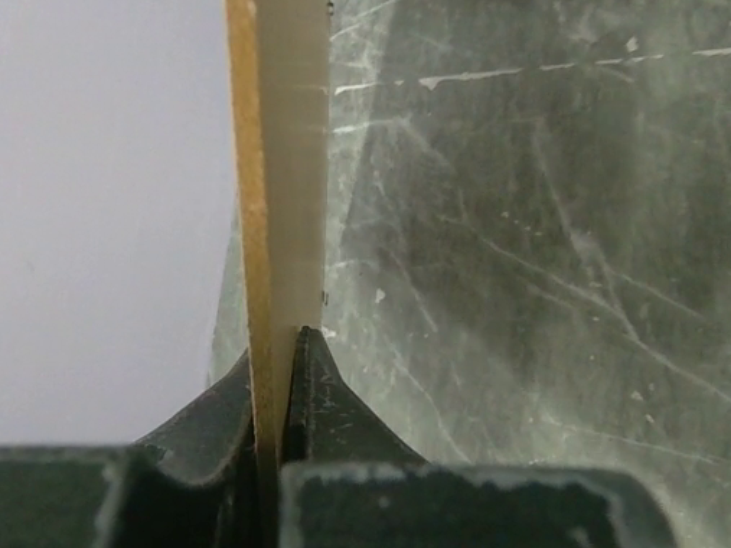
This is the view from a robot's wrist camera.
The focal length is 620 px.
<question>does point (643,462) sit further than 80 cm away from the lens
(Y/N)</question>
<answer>N</answer>
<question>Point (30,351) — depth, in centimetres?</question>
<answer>61.3 cm</answer>
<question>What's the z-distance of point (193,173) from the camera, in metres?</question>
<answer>0.689 m</answer>
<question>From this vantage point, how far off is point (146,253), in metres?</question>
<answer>0.670 m</answer>
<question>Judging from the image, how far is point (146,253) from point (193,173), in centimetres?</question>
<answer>10.4 cm</answer>
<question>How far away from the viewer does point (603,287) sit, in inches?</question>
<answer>14.9 in</answer>
